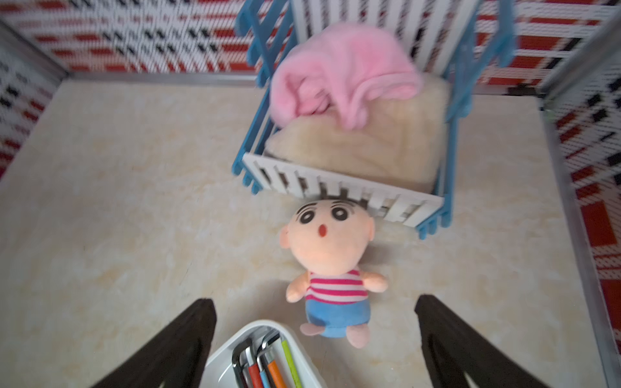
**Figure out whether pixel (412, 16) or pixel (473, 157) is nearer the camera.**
pixel (412, 16)

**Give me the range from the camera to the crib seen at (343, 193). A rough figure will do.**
roughly 13in

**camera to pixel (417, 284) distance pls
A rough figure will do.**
roughly 13in

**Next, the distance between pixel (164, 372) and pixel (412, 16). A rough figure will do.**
roughly 18in

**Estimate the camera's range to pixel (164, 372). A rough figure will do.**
roughly 3in

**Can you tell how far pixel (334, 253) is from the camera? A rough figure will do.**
roughly 11in

